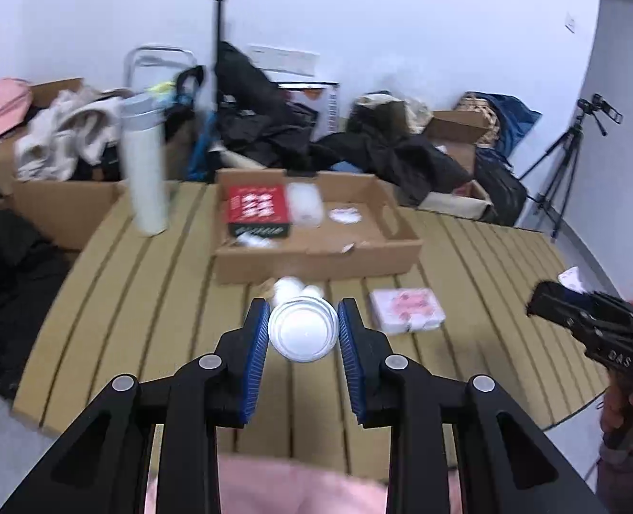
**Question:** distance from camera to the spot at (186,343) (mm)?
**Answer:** 322

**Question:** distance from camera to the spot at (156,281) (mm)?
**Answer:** 373

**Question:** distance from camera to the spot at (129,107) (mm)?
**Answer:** 287

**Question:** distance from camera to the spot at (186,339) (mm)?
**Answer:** 325

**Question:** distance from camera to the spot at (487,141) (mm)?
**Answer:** 938

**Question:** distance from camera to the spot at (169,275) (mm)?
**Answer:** 386

